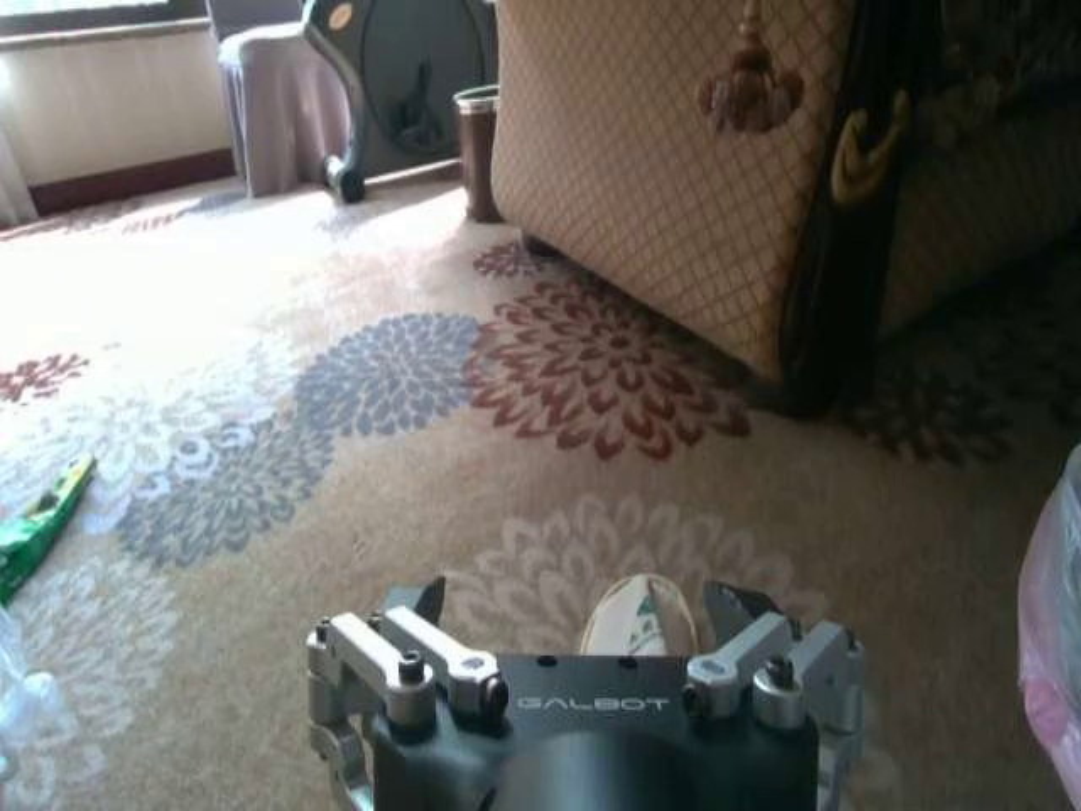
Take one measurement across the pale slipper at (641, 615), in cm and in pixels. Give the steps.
True size: about 9.3 cm
Edge pixels: (592, 615), (691, 615)
Apparent size = 691 - 592 = 99 px
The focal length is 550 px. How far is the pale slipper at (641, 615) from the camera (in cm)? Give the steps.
Distance from the camera = focal length * true size / apparent size = 550 * 9.3 / 99 = 51.7 cm
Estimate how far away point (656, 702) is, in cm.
12.4
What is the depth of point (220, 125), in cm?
246.4
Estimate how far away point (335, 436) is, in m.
0.833
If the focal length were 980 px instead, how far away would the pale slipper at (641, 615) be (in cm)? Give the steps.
Distance from the camera = focal length * true size / apparent size = 980 * 9.3 / 99 = 92.1 cm
